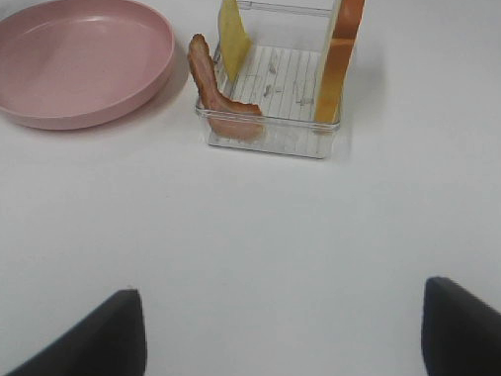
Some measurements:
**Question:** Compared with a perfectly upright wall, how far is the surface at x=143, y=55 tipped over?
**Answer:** around 78 deg

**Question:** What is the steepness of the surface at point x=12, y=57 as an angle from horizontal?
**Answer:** around 12 deg

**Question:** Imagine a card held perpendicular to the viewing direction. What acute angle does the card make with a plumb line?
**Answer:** around 51 deg

